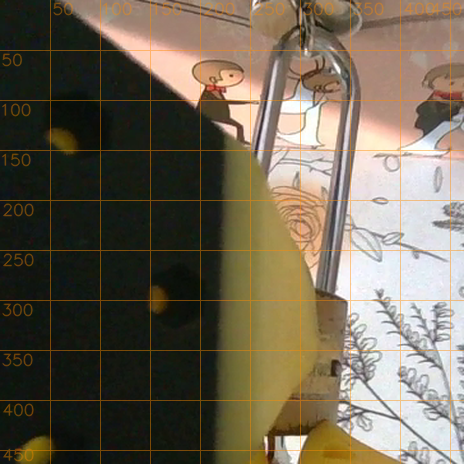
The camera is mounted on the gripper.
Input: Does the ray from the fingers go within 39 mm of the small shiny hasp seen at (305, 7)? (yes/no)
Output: no
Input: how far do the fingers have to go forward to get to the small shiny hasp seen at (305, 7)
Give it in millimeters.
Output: 44
